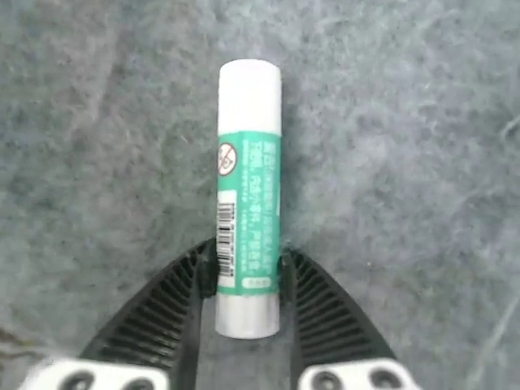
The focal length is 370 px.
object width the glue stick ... 0.8 inches
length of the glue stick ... 3.6 inches
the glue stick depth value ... 4.9 inches
